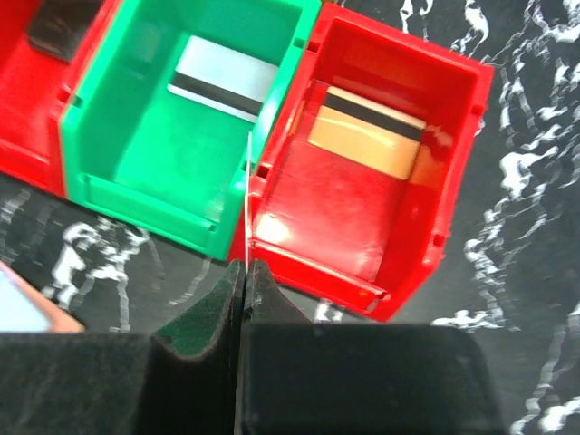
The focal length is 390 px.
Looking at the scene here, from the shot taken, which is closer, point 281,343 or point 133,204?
point 281,343

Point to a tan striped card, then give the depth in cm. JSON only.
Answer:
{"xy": [367, 130], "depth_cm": 32.8}

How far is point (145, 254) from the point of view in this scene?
0.299 metres

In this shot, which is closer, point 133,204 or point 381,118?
point 133,204

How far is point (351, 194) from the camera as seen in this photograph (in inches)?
12.58

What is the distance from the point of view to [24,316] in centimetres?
27.4

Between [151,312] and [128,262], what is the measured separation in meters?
0.043

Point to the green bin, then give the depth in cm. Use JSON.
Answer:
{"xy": [154, 154], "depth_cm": 31.0}

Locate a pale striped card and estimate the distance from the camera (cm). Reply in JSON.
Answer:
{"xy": [223, 80], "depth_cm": 32.4}

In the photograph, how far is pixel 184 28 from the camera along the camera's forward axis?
321 mm

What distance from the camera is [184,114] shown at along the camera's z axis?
318mm

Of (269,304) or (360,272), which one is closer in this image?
(269,304)

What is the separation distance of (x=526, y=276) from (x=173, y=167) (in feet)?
0.967

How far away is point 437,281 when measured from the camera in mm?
315

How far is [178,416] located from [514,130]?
0.372 meters

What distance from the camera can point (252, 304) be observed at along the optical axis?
9.6 centimetres

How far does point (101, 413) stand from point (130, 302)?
28.9 cm

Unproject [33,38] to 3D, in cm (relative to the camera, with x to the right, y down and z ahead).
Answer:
(-21.1, -14.7, 30.8)

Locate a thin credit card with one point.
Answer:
(248, 199)

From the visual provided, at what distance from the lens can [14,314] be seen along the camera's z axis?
0.897ft

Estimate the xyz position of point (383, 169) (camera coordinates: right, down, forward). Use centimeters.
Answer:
(7.6, -3.9, 32.4)
